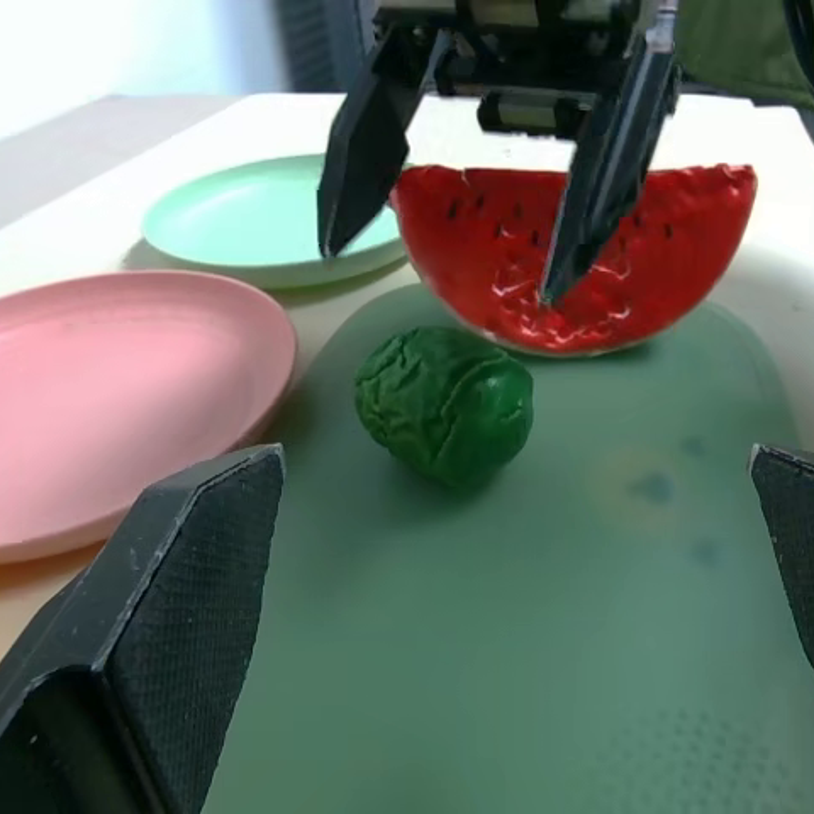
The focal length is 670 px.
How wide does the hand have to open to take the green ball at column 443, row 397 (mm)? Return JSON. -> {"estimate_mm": 64}
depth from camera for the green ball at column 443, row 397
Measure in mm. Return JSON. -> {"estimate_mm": 219}
